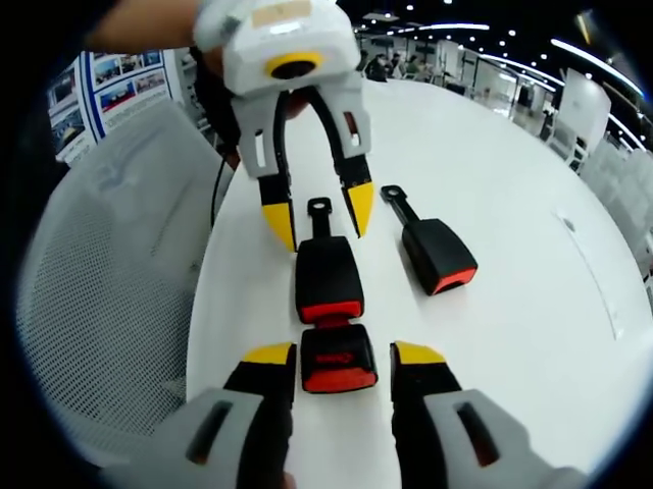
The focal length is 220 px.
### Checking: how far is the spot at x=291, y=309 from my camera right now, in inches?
About 6.9 in.

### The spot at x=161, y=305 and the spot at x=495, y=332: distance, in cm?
About 32.5 cm.

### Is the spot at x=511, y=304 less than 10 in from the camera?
Yes.

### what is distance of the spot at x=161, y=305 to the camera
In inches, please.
About 6.5 in.

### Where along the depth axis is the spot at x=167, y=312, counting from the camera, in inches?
About 6.6 in.

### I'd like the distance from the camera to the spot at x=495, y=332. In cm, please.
About 14.4 cm.

